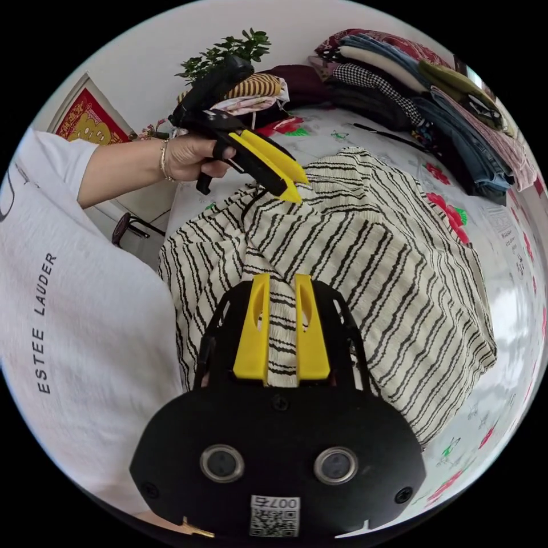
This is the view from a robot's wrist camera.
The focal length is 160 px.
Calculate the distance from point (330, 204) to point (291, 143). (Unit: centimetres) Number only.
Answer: 31.3
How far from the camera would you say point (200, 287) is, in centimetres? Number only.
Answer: 29.6
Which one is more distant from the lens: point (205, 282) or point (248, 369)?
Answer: point (205, 282)
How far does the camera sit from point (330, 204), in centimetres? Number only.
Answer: 28.7
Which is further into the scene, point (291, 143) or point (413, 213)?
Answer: point (291, 143)
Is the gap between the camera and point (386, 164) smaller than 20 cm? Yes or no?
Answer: No
